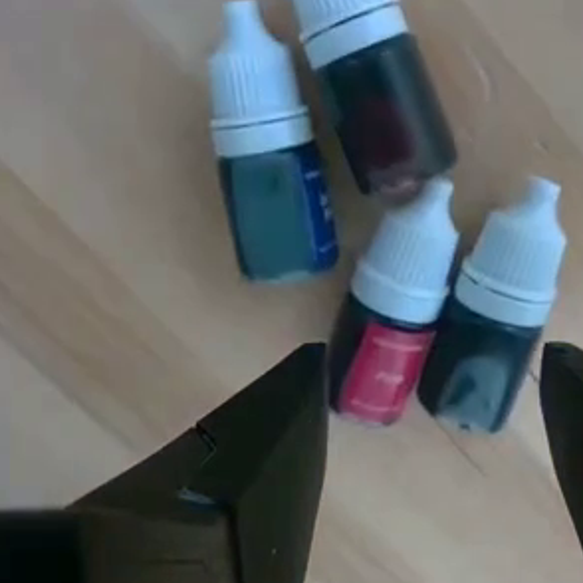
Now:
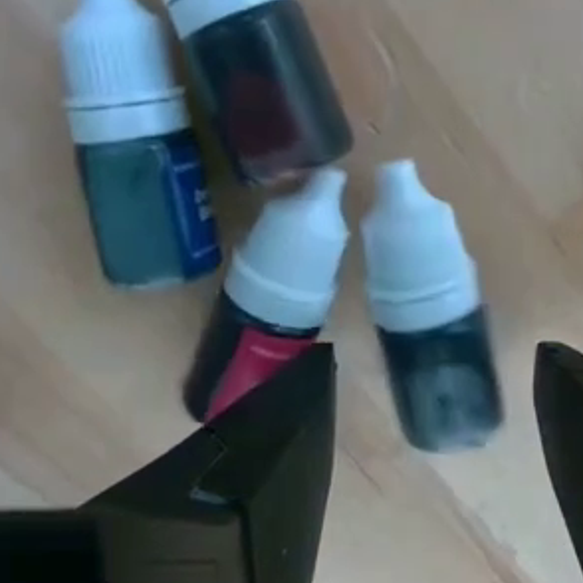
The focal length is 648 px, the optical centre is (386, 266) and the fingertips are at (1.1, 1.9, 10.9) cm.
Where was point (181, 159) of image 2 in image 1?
[310, 168]
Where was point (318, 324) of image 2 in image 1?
[433, 318]
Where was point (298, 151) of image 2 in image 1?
[414, 165]
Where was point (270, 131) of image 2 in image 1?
[391, 148]
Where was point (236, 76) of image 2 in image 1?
[363, 101]
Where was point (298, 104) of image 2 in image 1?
[414, 123]
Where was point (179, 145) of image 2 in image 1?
[308, 156]
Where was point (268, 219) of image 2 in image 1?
[388, 224]
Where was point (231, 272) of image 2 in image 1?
[356, 273]
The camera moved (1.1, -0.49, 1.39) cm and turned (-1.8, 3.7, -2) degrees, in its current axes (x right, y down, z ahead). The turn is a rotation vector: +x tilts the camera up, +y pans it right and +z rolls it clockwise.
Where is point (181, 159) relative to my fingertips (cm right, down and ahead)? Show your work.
Match in image 1: (310, 168)
Lens distortion: small
Without the rotation = (310, 168) rotated by (1.8, -3.7, 2) degrees = (271, 143)
Disparity in x = 271 - 181 = 90 px
Pixels from centre = 271 - 386 = -115 px
Depth = (focal length * move right - pixels from centre * move ahead) / disparity = (648 * 1.1 - (-115) * 1.39) / 90 = (712.8 - (-159.85)) / 90 = 872.65 / 90 = 9.7 cm
Right of the camera = (x - centre x) * depth / focal length = (181 - 386) * 9.7 / 648 = -3.1 cm
Down from the camera = (y - centre y) * depth / focal length = (159 - 266) * 9.7 / 648 = -1.6 cm
From the fingertips = (right, down, depth) - fingertips = (-3.1, -1.6, 9.7) - (1.1, 1.9, 10.9) = (-4.2, -3.5, -1.2) cm
Would the fingertips close on that exact spot? no
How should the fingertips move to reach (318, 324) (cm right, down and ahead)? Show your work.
Match in image 1: (433, 318)
Lens distortion: small
Without the rotation = (433, 318) rotated by (1.8, -3.7, 2) degrees = (390, 298)
Disparity in x = 390 - 318 = 72 px
Pixels from centre = 390 - 386 = 4 px
Depth = (focal length * move right - pixels from centre * move ahead) / disparity = (648 * 1.1 - 4 * 1.39) / 72 = (712.8 - 5.56) / 72 = 707.24 / 72 = 9.8 cm
Right of the camera = (x - centre x) * depth / focal length = (318 - 386) * 9.8 / 648 = -1.0 cm
Down from the camera = (y - centre y) * depth / focal length = (324 - 266) * 9.8 / 648 = 0.9 cm
From the fingertips = (right, down, depth) - fingertips = (-1.0, 0.9, 9.8) - (1.1, 1.9, 10.9) = (-2.1, -1.0, -1.1) cm
Would the fingertips close on that exact spot? maybe
